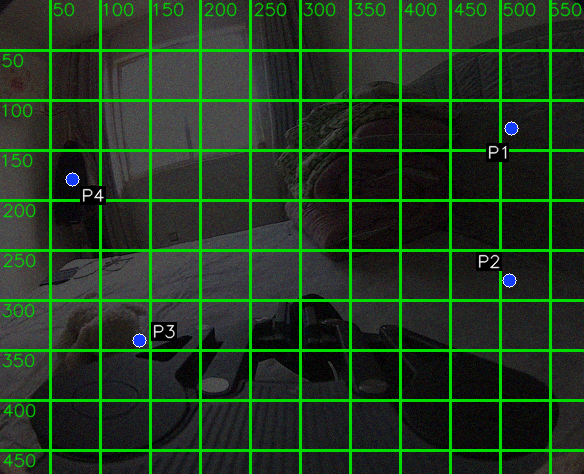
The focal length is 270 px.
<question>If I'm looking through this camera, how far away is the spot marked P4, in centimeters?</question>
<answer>171.7 centimeters.</answer>
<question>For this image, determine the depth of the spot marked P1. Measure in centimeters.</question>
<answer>54.5 centimeters.</answer>
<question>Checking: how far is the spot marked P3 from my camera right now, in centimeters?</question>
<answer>44.8 centimeters.</answer>
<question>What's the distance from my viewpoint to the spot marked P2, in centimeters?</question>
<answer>45.6 centimeters.</answer>
